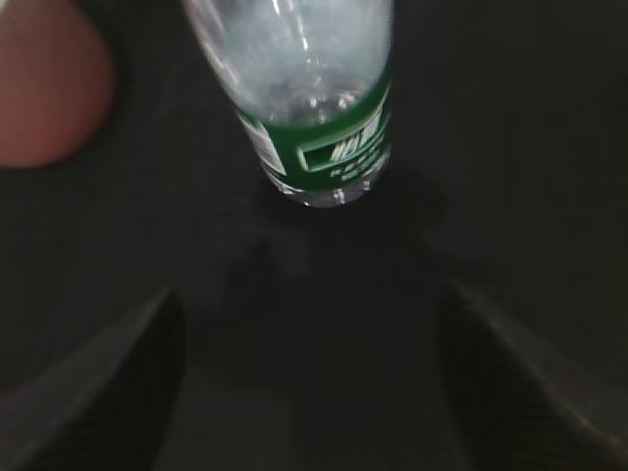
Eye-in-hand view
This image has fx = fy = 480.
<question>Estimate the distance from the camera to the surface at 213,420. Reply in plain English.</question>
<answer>6.8 in from the camera.</answer>
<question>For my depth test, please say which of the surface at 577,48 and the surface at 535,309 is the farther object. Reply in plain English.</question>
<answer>The more distant is the surface at 577,48.</answer>
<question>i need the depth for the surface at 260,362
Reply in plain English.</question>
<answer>I'd say 6.9 in.</answer>
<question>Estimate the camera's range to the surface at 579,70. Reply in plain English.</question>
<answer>Estimated at 7.6 in.</answer>
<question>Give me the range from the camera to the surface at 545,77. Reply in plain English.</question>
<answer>The camera is 7.6 in from the surface at 545,77.</answer>
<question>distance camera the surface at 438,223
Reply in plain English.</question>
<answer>I'd estimate 7.2 in.</answer>
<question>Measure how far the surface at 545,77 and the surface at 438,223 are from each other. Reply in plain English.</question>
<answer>Around 2.9 in, point to point.</answer>
